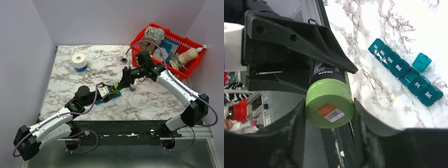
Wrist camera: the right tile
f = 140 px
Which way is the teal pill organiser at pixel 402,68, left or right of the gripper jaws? Right.
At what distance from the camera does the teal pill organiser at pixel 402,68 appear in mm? 311 mm.
